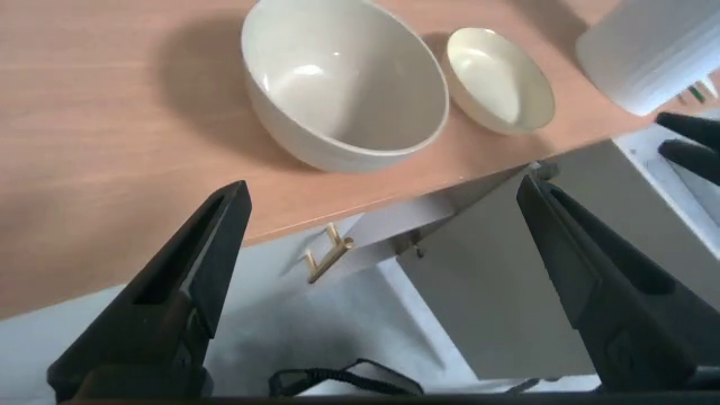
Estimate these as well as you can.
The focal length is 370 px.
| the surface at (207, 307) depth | 91 millimetres. |
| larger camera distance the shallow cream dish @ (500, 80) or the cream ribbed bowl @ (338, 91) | The shallow cream dish. |
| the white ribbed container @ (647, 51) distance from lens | 473 millimetres. |
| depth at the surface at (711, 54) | 444 millimetres. |
